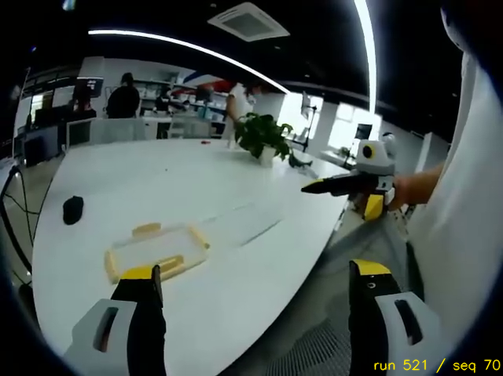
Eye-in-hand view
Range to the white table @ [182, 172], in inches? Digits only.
24

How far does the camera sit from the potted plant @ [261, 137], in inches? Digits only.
35

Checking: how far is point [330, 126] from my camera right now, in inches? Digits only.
190

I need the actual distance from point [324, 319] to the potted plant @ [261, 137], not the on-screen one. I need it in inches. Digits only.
33

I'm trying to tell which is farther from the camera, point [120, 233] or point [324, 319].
point [120, 233]

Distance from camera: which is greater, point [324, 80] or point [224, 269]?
point [324, 80]

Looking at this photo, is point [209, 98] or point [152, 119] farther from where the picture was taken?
point [209, 98]

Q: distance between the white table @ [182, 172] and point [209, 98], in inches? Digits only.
172

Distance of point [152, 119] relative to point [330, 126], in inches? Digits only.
197

